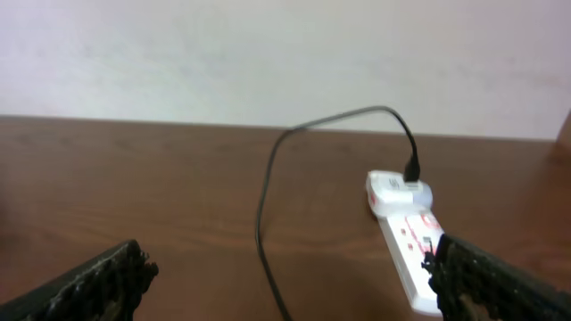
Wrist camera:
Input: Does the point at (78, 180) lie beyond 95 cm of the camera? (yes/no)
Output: no
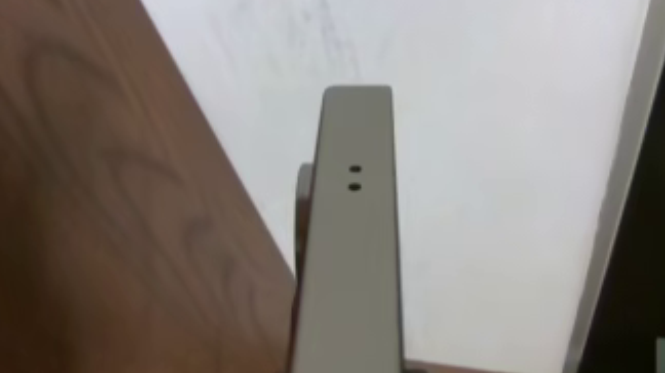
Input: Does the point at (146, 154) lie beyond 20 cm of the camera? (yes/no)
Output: yes
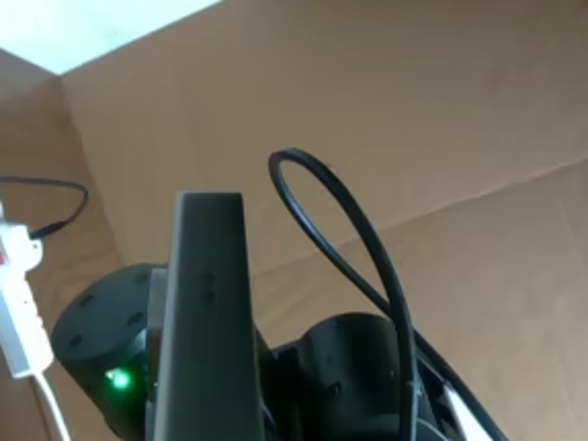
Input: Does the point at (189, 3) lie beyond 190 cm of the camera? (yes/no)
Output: no
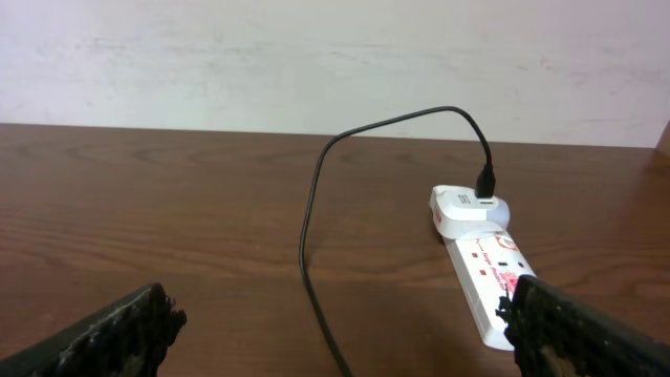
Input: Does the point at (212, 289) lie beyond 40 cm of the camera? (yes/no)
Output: no
